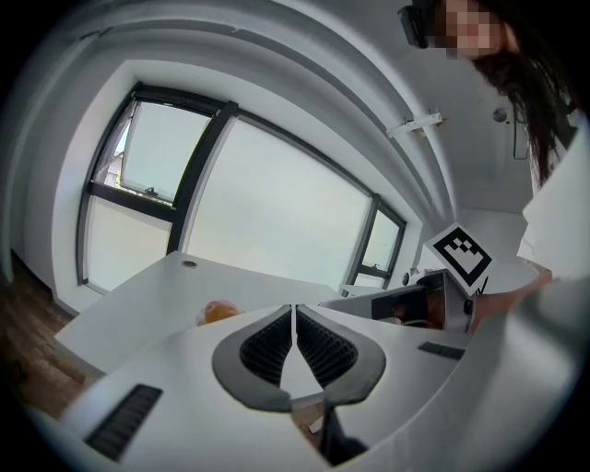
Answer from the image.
camera to the point at <219, 312> distance pls
Report lengths in centimeters. Leave out the unit. -> 23
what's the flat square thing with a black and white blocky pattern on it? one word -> marker
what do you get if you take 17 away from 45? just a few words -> it's 28
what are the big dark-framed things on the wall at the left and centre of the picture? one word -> windows
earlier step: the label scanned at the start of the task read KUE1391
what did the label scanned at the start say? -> it said KUE1391
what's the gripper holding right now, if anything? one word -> nothing
The spot at <277, 124> and the spot at <316, 256>: which one is nearer to the camera? -> spot at <277, 124>
